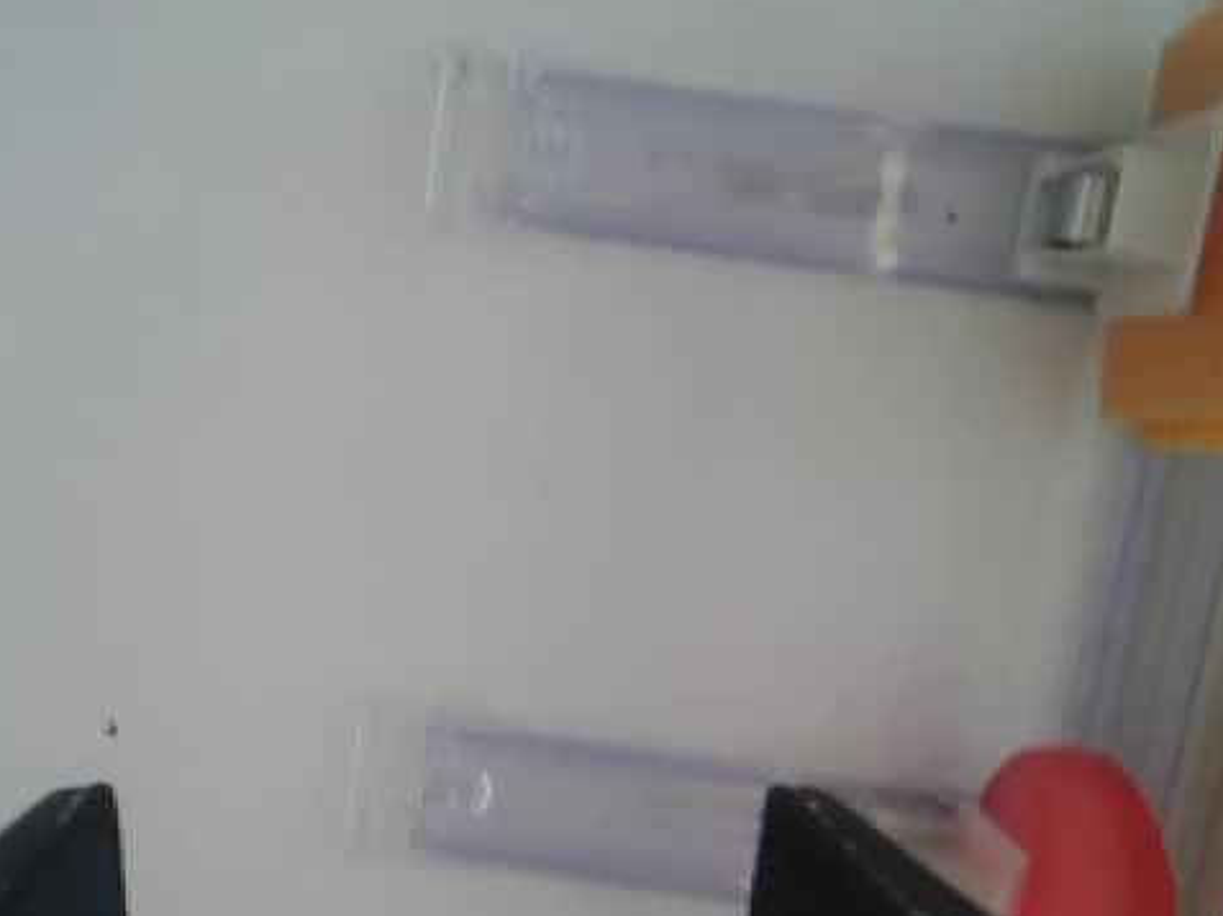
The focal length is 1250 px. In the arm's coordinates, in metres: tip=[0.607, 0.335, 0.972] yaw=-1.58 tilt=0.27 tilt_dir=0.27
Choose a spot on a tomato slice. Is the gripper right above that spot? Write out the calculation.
Tomato slice: pixel (1090, 873)
Where the gripper would land: (485, 576)
Gap right in the image ≈ 0.115 m
Gap up in the image ≈ -0.048 m
Image right, in the arm's axes = (cos(yaw), sin(yaw)) = (cos(-1.58), sin(-1.58)) = (-0.009, -1.000)
Image up, in the arm's axes = (-sin(yaw), cos(yaw)) = (1.000, -0.009)
Move = gap right * image right + gap up * image up = 0.115 * (-0.009, -1.000) + (-0.048) * (1.000, -0.009) = (-0.049, -0.115) m
Goal = tip + move = (0.607, 0.335) + (-0.049, -0.115) = (0.558, 0.220) m
Length of the move = sqrt((-0.049)^2 + (-0.115)^2) = 0.125 m
Lined up (within 0.02 m)? 0.125 >= 0.02, so no
